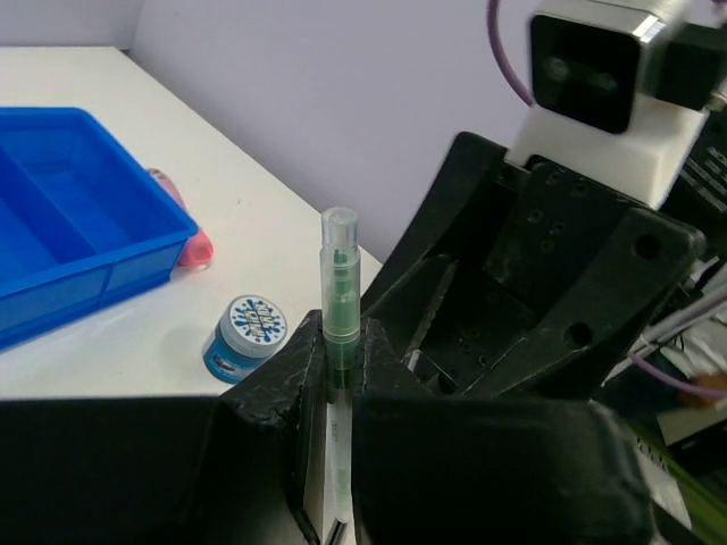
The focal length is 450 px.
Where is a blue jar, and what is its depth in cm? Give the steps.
Pixel: (251, 329)
Endpoints: (222, 379), (269, 300)
Size in pixels = √((269 − 222)² + (379 − 300)²) = 92 px
True size ≈ 9.1 cm
Depth = focal length × true size / size in pixels = 450 × 9.1 / 92 = 44.5 cm
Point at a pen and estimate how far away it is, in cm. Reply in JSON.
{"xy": [339, 252], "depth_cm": 10.2}
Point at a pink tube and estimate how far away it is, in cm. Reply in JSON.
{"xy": [198, 252], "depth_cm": 50.6}
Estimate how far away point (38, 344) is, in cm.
37.2
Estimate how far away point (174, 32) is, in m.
0.752
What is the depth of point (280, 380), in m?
0.089
